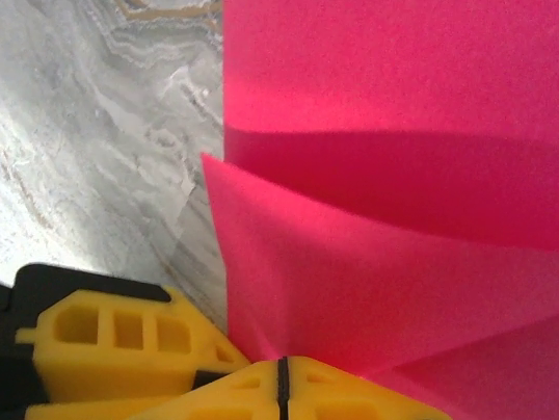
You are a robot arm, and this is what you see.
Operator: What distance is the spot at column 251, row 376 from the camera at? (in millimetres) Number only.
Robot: 79
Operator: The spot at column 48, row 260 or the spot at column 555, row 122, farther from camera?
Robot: spot at column 48, row 260
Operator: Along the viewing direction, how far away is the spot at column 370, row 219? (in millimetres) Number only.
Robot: 87
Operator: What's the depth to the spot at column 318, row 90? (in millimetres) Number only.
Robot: 86
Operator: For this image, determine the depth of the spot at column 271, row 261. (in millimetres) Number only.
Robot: 103
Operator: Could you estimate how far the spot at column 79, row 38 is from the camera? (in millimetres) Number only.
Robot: 133
